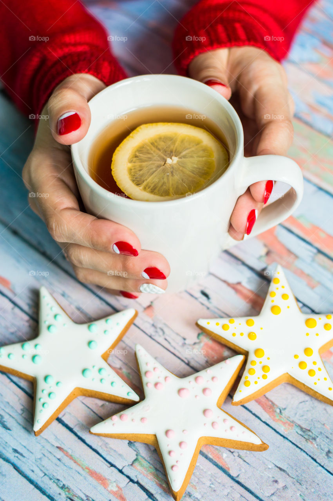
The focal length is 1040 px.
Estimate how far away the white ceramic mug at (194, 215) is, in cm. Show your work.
Opposite edges: (104, 89), (251, 237)
True size: about 11.5 cm
Size in the image = sqrt((251 - 104)^2 + (237 - 89)^2) = 209 px
Depth = focal length * true size / size in the image = 1040 * 11.5 / 209 = 57.2 cm
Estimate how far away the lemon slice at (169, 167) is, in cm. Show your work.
Opposite edges: (111, 163), (228, 163)
True size: about 6.6 cm
Size in the image = 228 - 111 = 117 px
Depth = focal length * true size / size in the image = 1040 * 6.6 / 117 = 58.7 cm
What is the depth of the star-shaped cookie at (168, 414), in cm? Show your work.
Opposite edges: (89, 431), (252, 431)
True size: about 9.0 cm
Size in the image = 252 - 89 = 163 px
Depth = focal length * true size / size in the image = 1040 * 9.0 / 163 = 57.4 cm
